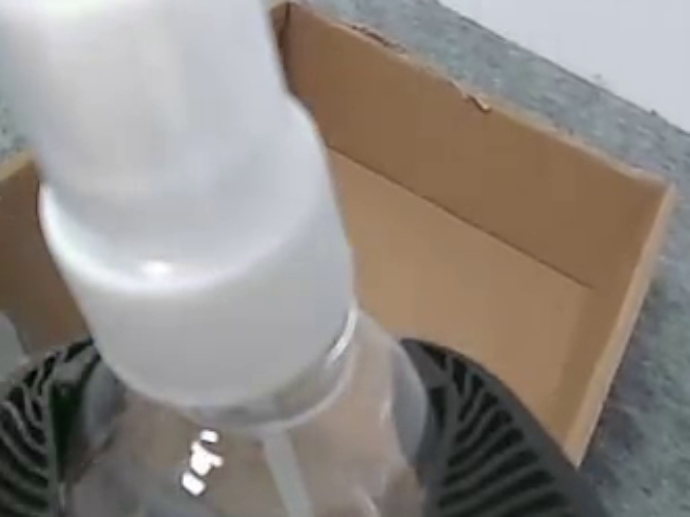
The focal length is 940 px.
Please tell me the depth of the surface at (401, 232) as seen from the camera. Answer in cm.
Its depth is about 33.2 cm.
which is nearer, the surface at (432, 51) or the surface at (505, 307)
Going with the surface at (505, 307).
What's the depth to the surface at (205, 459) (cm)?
Around 10.0 cm.
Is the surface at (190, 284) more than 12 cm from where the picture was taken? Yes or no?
No.
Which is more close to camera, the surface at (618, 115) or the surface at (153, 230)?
The closer one is the surface at (153, 230).
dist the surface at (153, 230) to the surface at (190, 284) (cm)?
The distance is about 0.6 cm.
